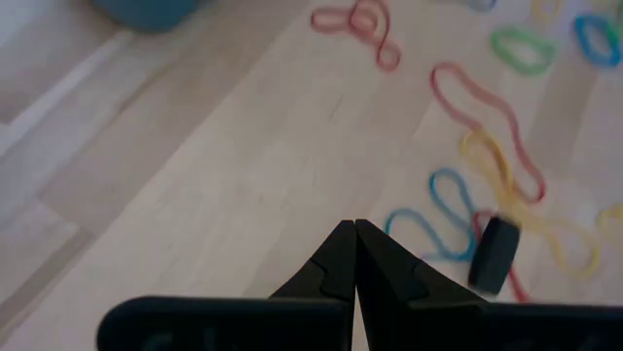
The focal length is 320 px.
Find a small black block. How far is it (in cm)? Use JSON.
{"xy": [496, 250], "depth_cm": 23.0}
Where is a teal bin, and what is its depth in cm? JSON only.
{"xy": [148, 15], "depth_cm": 21.8}
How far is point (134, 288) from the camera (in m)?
0.190
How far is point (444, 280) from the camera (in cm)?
6.5
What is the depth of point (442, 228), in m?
0.247
